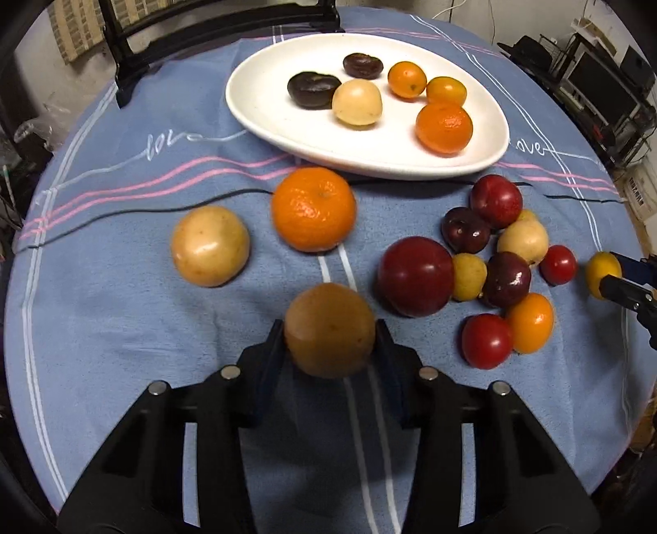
Would the tan fruit at (209, 245) be cut away before the middle if you cropped the photo bit by bit from its right side?
[a] yes [b] no
-> b
Rotate the picture so its right edge becomes the top. Is the tan fruit at (209, 245) now below or above the brownish-orange round fruit at (329, 330)?
[a] below [b] above
-> a
